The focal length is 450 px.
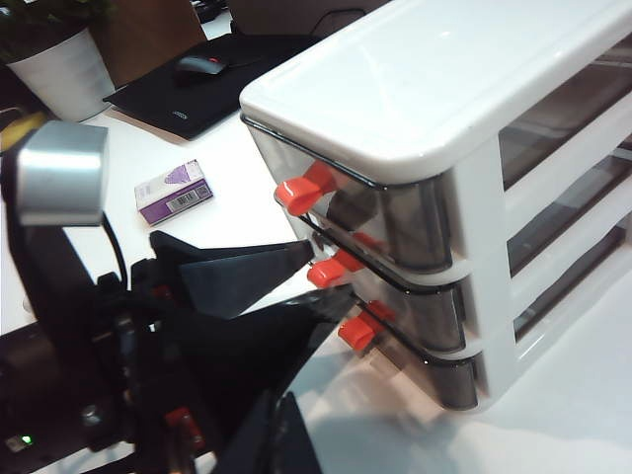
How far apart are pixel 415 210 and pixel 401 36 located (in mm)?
106

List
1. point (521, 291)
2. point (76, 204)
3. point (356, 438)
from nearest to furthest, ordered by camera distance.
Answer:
point (76, 204) → point (521, 291) → point (356, 438)

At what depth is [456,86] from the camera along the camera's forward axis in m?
0.165

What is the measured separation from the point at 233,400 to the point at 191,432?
0.063 feet

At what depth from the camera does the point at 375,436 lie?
24.2cm

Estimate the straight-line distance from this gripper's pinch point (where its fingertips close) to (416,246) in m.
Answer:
0.090

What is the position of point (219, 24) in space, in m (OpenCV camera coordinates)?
(-0.244, -0.506, 1.080)

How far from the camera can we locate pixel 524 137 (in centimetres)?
18.1

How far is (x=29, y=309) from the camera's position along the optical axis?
40.3 centimetres

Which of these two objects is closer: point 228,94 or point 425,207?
point 425,207

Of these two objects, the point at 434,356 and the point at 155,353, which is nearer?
the point at 155,353

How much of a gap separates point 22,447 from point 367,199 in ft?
0.526

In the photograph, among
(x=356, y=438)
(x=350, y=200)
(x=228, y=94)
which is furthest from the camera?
(x=228, y=94)

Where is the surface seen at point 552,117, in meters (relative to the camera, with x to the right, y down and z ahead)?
(0.095, -0.049, 0.186)

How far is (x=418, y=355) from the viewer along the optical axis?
21.7cm

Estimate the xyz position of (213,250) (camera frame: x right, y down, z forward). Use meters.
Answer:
(-0.058, 0.008, 0.242)

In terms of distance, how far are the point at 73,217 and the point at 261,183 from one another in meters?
0.332

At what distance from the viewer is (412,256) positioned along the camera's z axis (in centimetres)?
17.1

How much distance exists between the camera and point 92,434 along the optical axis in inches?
5.82

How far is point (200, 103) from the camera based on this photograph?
0.645 m

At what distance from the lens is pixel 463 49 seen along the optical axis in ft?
0.609

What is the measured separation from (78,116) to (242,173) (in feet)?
1.738

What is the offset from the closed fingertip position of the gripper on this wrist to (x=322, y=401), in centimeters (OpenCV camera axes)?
(0.9, 6.1, 17.1)

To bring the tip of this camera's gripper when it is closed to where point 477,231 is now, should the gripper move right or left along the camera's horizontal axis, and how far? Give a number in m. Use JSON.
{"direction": "right", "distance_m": 0.066}

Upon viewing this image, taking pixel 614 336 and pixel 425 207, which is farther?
pixel 614 336

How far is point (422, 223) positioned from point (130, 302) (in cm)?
13.1

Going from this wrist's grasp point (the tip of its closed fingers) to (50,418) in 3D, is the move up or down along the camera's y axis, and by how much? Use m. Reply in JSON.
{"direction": "down", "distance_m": 0.031}
